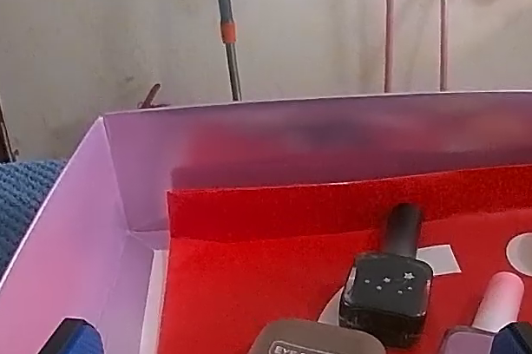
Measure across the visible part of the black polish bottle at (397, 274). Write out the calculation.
Real span ≈ 3.2 cm
Opposite edges: (356, 258), (429, 286)
Apparent span = sqrt((429 - 356)^2 + (286 - 258)^2) = 78 px
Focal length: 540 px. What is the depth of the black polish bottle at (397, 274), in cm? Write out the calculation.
Depth = focal length * real span / apparent span = 540 * 3.2 / 78 = 22.2 cm
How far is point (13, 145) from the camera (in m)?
1.391
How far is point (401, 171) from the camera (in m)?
0.259
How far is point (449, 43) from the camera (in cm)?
134.8
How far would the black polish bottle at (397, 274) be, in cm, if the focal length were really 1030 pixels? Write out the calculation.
Depth = focal length * real span / apparent span = 1030 * 3.2 / 78 = 42.3 cm
